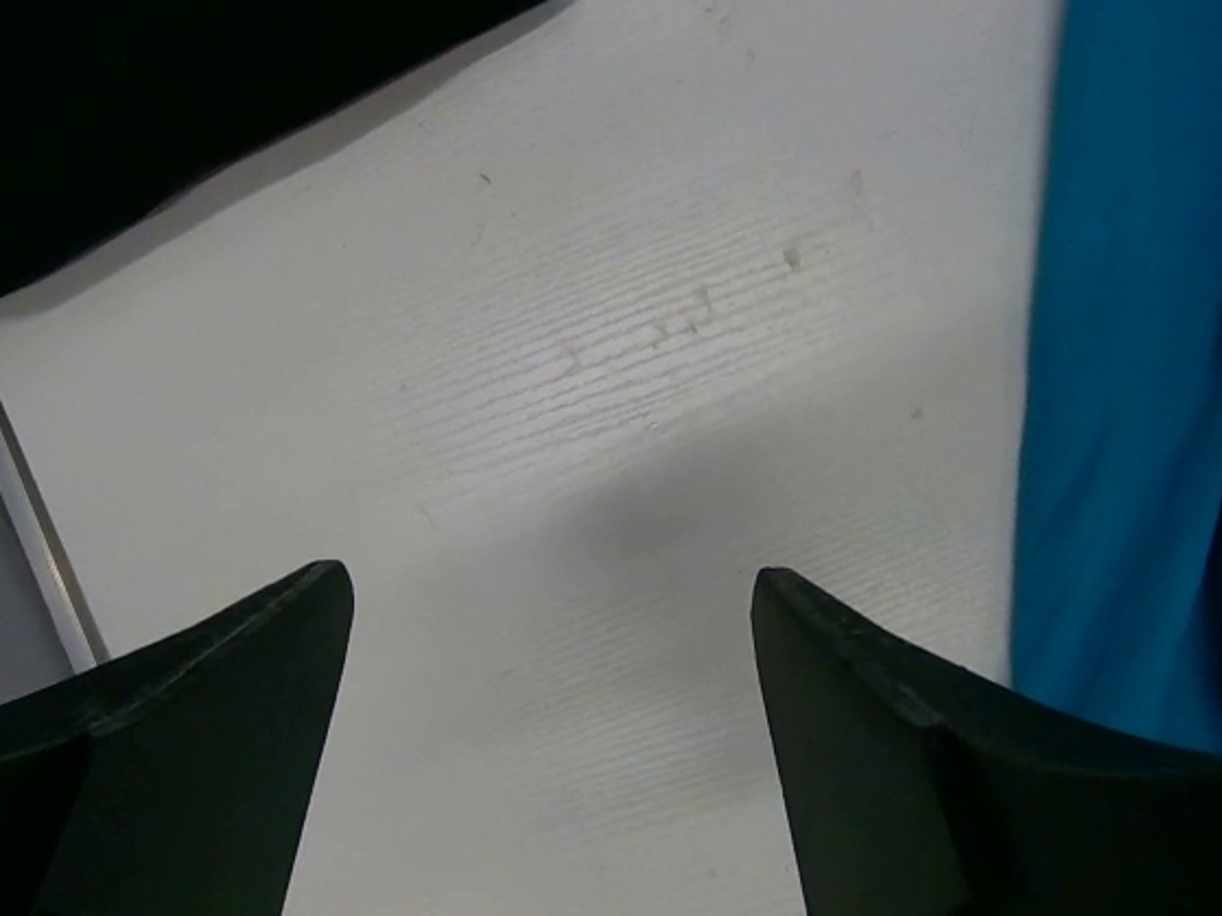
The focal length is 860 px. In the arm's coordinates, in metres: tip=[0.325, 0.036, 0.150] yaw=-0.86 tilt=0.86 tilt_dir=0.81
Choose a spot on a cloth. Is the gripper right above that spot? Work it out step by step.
Cloth: pixel (73, 84)
Going straight down, the gripper lands at: (614, 526)
Offset right in the image ≈ -0.169 m
Offset up in the image ≈ 0.140 m
Image right, in the arm's axes = (cos(yaw), sin(yaw)) = (cos(-0.86), sin(-0.86)) = (0.652, -0.758)
Image up, in the arm's axes = (-sin(yaw), cos(yaw)) = (0.758, 0.652)
Move = offset right × image right + offset up × image up = -0.169 × (0.652, -0.758) + 0.140 × (0.758, 0.652) = (-0.004, 0.219) m
New position = tip + move = (0.325, 0.036) + (-0.004, 0.219) = (0.321, 0.255) m
Distance to move = √((-0.004)² + 0.219²) = 0.219 m
Lined up (within 0.02 m)? 0.219 ≥ 0.02, so no
